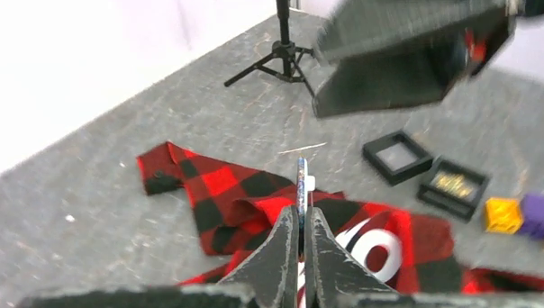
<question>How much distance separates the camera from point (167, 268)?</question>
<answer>Point (167, 268) sits about 43.0 centimeters away.</answer>
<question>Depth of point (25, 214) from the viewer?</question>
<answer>50.6 centimeters from the camera.</answer>
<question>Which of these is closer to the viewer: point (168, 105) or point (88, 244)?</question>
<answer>Looks like point (88, 244).</answer>
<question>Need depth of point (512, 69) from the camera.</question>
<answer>Around 66.8 centimeters.</answer>
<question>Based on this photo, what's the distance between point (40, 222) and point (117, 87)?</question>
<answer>That's roughly 27.2 centimeters.</answer>
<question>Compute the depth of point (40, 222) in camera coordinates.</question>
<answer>Roughly 49.4 centimeters.</answer>
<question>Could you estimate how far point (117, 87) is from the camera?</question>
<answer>68.4 centimeters or so.</answer>
